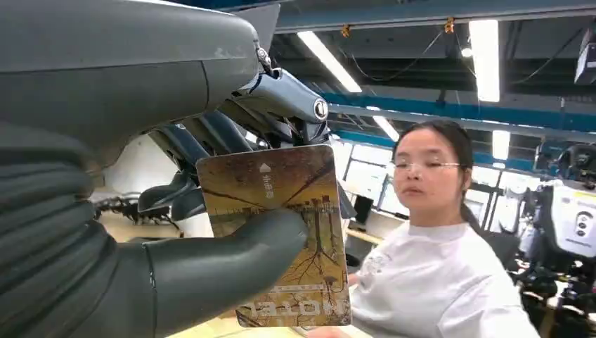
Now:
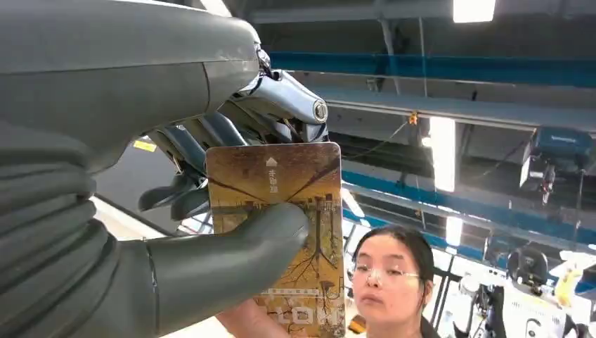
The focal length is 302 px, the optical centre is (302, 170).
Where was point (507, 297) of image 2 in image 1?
[556, 195]
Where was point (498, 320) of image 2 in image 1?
[547, 217]
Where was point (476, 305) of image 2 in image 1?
[523, 206]
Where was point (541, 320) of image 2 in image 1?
[592, 212]
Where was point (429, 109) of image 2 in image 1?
[467, 12]
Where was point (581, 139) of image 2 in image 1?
out of view
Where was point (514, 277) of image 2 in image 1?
[565, 175]
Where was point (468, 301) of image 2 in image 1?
[515, 203]
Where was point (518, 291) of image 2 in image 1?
[569, 188]
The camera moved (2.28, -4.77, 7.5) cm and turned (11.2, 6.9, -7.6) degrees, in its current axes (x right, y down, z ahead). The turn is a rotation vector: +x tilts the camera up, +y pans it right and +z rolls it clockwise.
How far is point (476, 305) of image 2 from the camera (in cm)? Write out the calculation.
In image 1: (523, 206)
Lens distortion: small
Without the rotation = (523, 206) rotated by (-11.2, -6.9, 7.6) degrees = (471, 289)
Shift in y = 289 − 305 = -16 px
Pixels from centre = 289 − 170 = 119 px
Depth = (focal length × move down − pixels from centre × move ahead) ÷ shift = (302 × (-4.77) − 119 × 7.5) ÷ (-16) = (-1440.54 − 892.5) ÷ (-16) = -2333.04 ÷ (-16) = 145.8 cm
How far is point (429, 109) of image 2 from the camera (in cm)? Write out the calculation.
In image 1: (467, 12)
Lens distortion: small
Without the rotation = (467, 12) rotated by (-11.2, -6.9, 7.6) degrees = (426, 105)
Shift in y = 105 − 109 = -4 px, too small to triangulate
Estimated depth ≈ 162.4 cm
